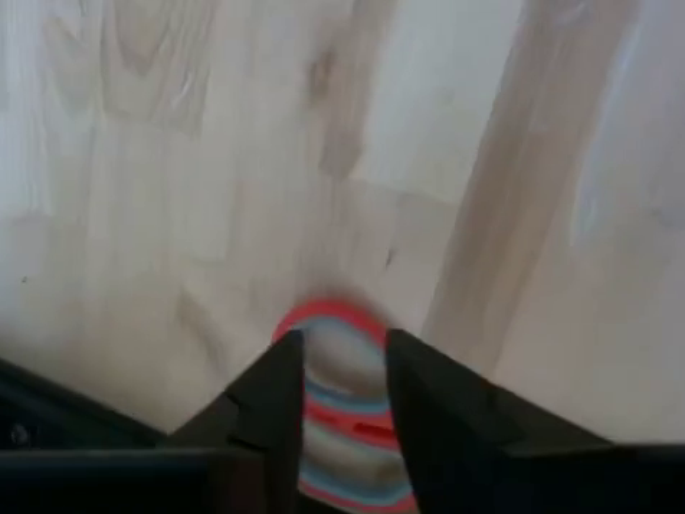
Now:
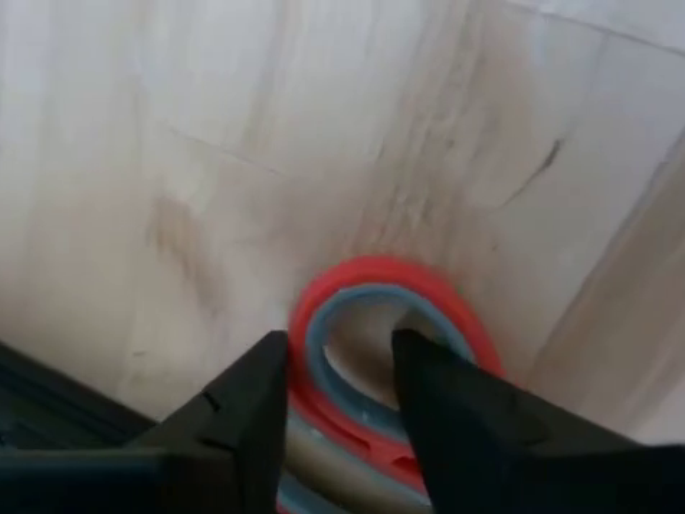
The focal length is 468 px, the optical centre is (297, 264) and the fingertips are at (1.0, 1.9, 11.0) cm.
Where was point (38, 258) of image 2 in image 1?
[109, 337]
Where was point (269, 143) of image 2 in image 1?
[241, 253]
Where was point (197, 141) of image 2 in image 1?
[201, 260]
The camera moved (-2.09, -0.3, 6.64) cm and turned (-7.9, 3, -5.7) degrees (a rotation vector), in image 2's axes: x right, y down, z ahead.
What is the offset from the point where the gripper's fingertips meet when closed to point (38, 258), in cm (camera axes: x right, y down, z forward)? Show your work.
In image 1: (109, 337)
Lens distortion: small
Corrected for the turn = (109, 337) rotated by (7.9, -3, 5.7) degrees = (79, 252)
Parallax in x = 79 − 38 = 41 px
Pixels from centre = 79 − 297 = -218 px
Depth = (focal length × move right − pixels from centre × move ahead) ÷ parallax = (468 × (-2.09) − (-218) × 6.64) ÷ 41 = (-978.12 − (-1447.52)) ÷ 41 = 469.4 ÷ 41 = 11.4 cm
Right of the camera = (x − centre x) × depth ÷ focal length = (38 − 297) × 11.4 ÷ 468 = -6.3 cm
Down from the camera = (y − centre y) × depth ÷ focal length = (258 − 264) × 11.4 ÷ 468 = -0.1 cm
Offset = (right, down, depth) − fingertips = (-6.3, -0.1, 11.4) − (1.0, 1.9, 11.0) = (-7.3, -2.0, 0.4) cm
Is that point where the fingertips would close? no
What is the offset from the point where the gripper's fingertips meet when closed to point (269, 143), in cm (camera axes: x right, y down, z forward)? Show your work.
In image 1: (241, 253)
Lens distortion: small
Corrected for the turn = (241, 253) rotated by (7.9, -3, 5.7) degrees = (220, 181)
Parallax in x = 220 − 269 = -49 px
Pixels from centre = 220 − 297 = -77 px
Depth = (focal length × move right − pixels from centre × move ahead) ÷ parallax = (468 × (-2.09) − (-77) × 6.64) ÷ (-49) = (-978.12 − (-511.28)) ÷ (-49) = -466.84 ÷ (-49) = 9.5 cm
Right of the camera = (x − centre x) × depth ÷ focal length = (269 − 297) × 9.5 ÷ 468 = -0.6 cm
Down from the camera = (y − centre y) × depth ÷ focal length = (143 − 264) × 9.5 ÷ 468 = -2.5 cm
Offset = (right, down, depth) − fingertips = (-0.6, -2.5, 9.5) − (1.0, 1.9, 11.0) = (-1.6, -4.4, -1.5) cm
Is that point where the fingertips would close? no
